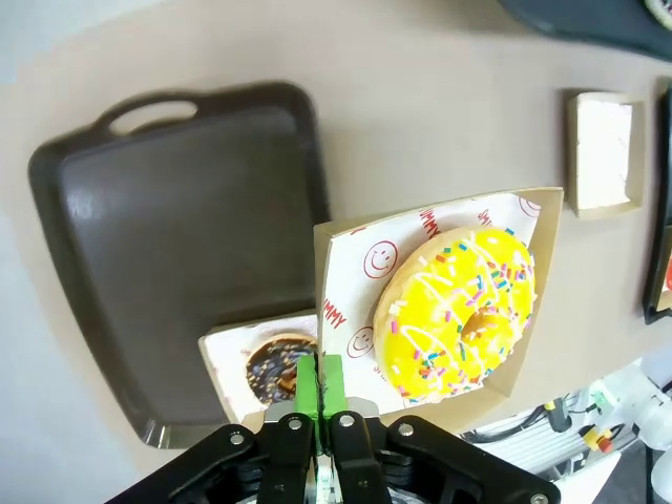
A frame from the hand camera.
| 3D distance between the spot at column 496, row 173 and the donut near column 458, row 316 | 28 centimeters. |
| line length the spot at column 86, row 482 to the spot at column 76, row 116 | 59 centimeters. |
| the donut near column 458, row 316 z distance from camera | 15 centimeters. |
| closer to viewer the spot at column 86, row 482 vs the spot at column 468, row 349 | The spot at column 468, row 349. |
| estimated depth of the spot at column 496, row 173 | 37 centimeters. |
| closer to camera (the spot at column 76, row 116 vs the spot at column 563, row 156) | The spot at column 76, row 116. |
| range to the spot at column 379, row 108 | 33 centimeters. |
